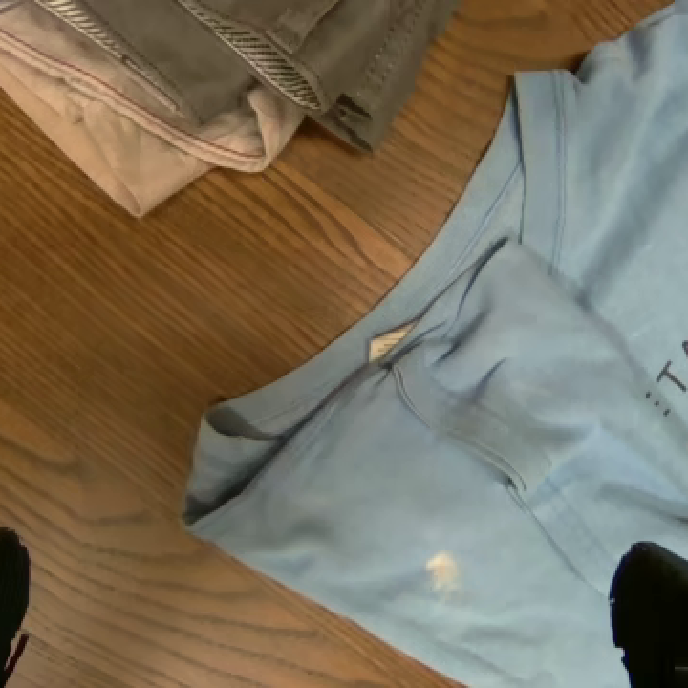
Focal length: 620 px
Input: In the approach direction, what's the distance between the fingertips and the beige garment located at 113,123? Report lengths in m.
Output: 0.190
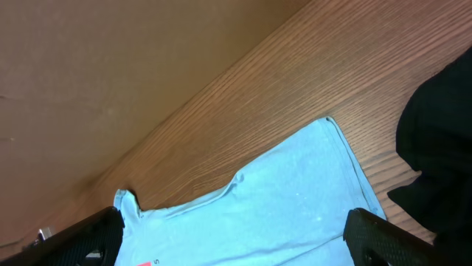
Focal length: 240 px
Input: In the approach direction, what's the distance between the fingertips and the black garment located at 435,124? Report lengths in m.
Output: 0.177
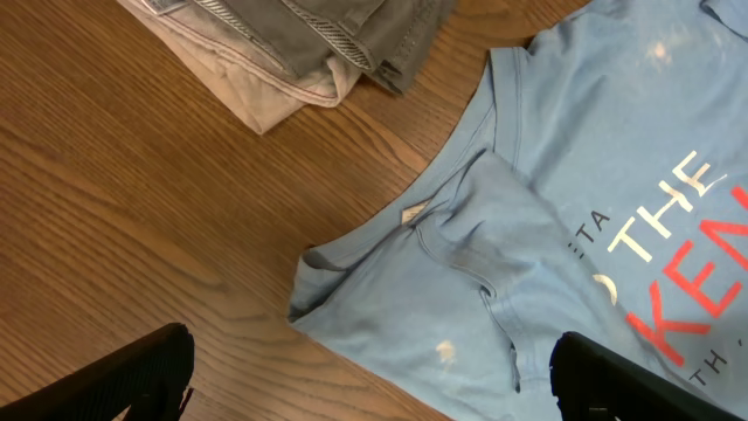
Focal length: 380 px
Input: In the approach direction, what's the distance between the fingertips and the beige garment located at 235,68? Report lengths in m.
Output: 0.192
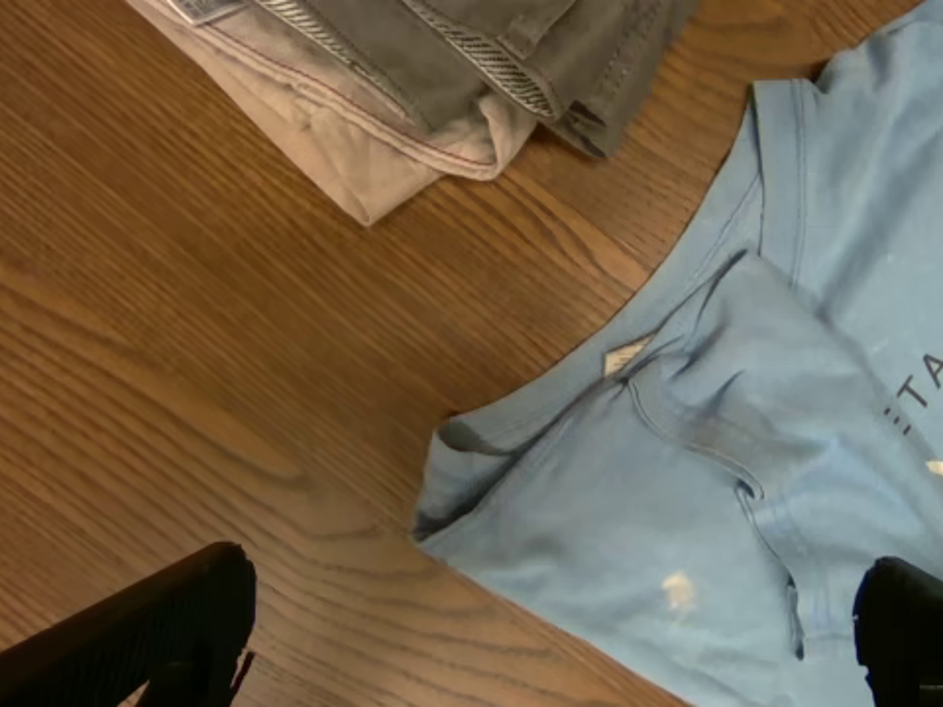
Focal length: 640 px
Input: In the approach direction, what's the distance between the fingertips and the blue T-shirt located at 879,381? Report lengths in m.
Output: 0.175
